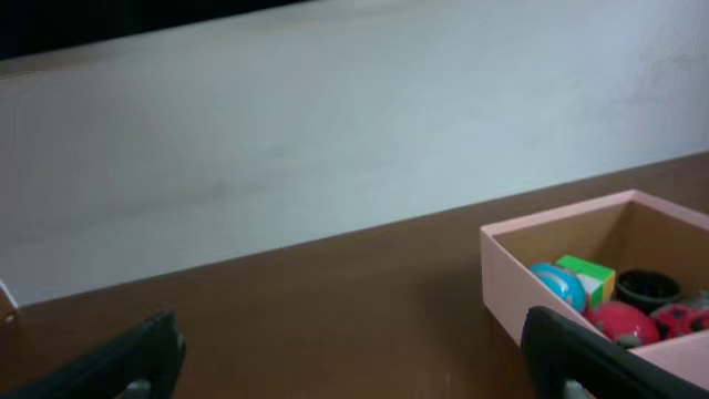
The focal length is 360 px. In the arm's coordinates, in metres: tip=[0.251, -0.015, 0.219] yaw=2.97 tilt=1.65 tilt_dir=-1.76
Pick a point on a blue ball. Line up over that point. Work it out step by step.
Blue ball: pixel (562, 282)
Going straight down, the gripper lands: below the picture
Gap right in the picture ≈ 0.162 m
Gap up in the picture ≈ 0.195 m
Picture right, in the arm's axes = (cos(yaw), sin(yaw)) = (cos(2.97), sin(2.97)) = (-0.985, 0.171)
Picture up, in the arm's axes = (-sin(yaw), cos(yaw)) = (-0.171, -0.985)
Move = gap right × picture right + gap up × picture up = 0.162 × (-0.985, 0.171) + 0.195 × (-0.171, -0.985) = (-0.193, -0.164) m
Target = tip + move = (0.251, -0.015) + (-0.193, -0.164) = (0.058, -0.179) m
Length of the move = √((-0.193)² + (-0.164)²) = 0.253 m
Lined up before moving (within 0.02 m)? 0.253 ≥ 0.02, so no
